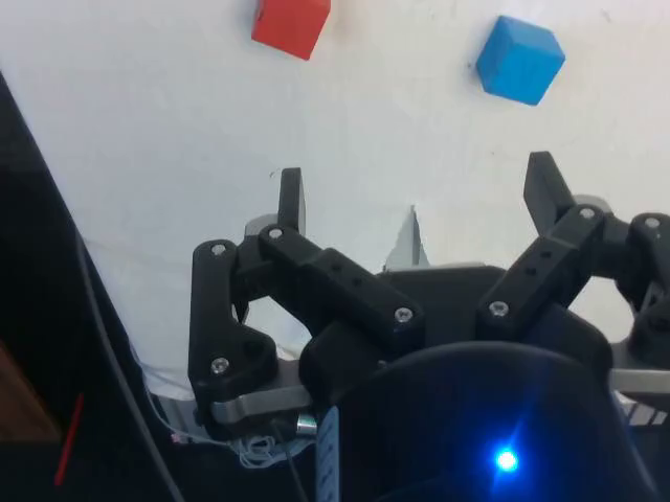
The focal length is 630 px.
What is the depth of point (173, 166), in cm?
65.5
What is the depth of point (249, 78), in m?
0.585
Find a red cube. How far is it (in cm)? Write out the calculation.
Location: (292, 23)
Edges: (254, 17), (322, 31)
Span in pixels = √((322 − 254)² + (31 − 17)²) = 69 px
True span ≈ 5.3 cm
Distance = focal length × true span / span in pixels = 630 × 5.3 / 69 = 48.4 cm
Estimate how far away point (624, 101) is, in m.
0.608
